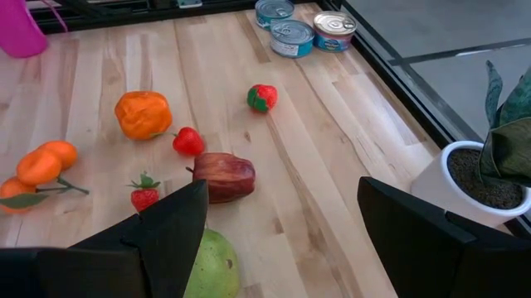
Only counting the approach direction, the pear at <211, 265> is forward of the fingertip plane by 0.091 m.
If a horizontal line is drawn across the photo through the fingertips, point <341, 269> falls below it.
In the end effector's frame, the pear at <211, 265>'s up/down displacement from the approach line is 0.126 m down.
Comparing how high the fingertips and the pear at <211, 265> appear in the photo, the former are higher.
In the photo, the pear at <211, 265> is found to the left of the gripper.
